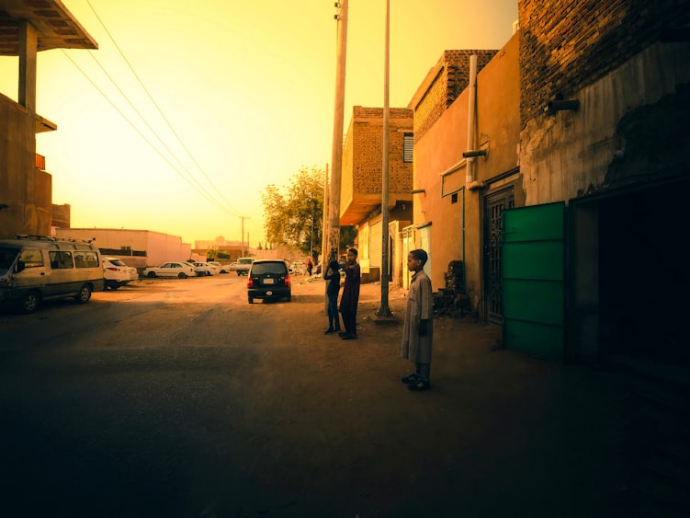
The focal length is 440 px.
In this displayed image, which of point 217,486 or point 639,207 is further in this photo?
point 639,207

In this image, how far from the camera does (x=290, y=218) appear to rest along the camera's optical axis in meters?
48.1

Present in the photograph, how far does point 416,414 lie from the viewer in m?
4.60

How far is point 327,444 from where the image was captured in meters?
3.79

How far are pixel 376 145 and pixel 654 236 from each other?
17635 mm

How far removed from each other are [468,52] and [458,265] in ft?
18.9

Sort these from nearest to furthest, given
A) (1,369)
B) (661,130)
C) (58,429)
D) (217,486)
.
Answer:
1. (217,486)
2. (58,429)
3. (661,130)
4. (1,369)

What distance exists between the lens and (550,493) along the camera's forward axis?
3101 mm

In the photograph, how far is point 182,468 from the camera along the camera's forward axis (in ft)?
10.4

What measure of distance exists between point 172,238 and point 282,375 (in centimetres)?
4643

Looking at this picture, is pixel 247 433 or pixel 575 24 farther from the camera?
pixel 575 24

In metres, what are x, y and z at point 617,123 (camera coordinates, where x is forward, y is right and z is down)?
(5.61, 3.27, -1.63)

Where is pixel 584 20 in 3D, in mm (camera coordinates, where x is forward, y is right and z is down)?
(6469, 3332, -3331)

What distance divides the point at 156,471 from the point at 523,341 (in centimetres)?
597

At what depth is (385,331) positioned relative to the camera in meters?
10.2

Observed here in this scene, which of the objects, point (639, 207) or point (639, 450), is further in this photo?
point (639, 207)

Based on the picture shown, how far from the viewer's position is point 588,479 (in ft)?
10.9

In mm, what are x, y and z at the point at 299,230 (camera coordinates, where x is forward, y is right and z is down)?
(48409, -5065, -3125)

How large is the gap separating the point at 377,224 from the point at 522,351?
69.1ft

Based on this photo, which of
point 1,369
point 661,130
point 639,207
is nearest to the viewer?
point 661,130

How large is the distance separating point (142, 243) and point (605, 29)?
4116 centimetres

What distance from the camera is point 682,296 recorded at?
691 cm

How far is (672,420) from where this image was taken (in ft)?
14.4
